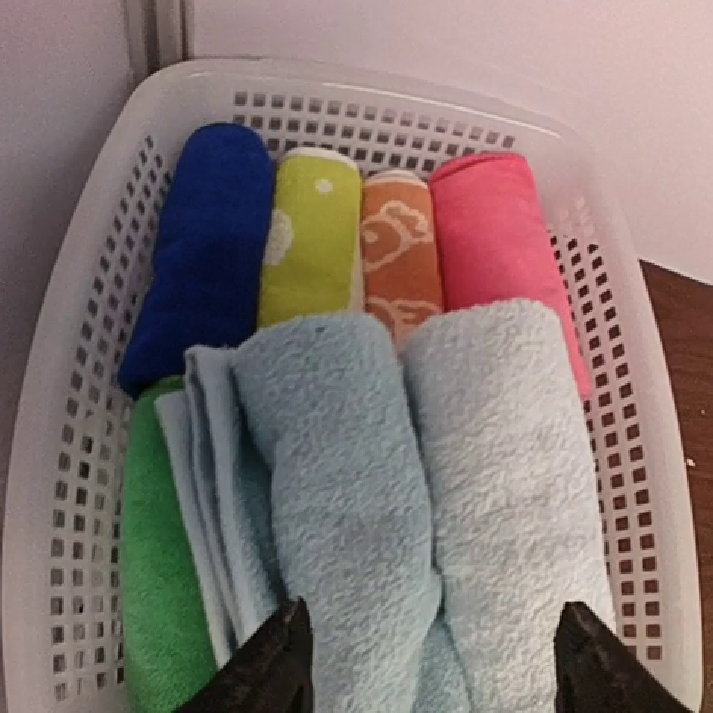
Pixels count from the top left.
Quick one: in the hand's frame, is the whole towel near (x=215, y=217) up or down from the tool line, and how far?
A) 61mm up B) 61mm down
A
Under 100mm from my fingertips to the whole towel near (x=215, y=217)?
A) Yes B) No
B
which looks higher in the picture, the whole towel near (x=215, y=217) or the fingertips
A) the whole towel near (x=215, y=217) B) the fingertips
A
